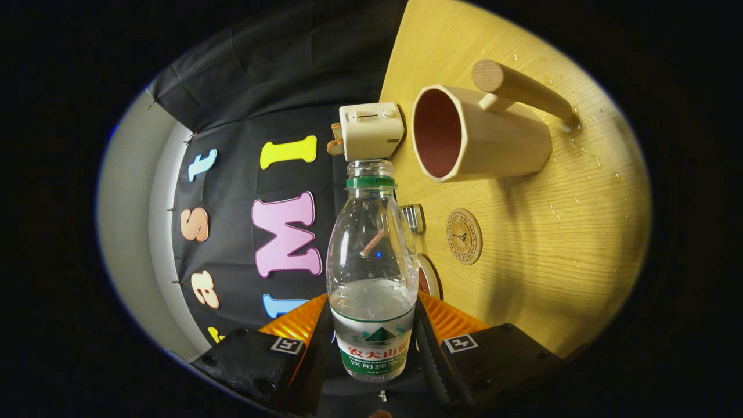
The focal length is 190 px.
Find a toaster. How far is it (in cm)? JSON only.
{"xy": [371, 130], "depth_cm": 41.0}
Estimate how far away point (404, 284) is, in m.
0.10
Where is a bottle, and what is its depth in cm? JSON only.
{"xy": [371, 273], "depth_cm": 10.0}
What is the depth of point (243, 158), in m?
0.75
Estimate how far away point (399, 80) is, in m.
0.41
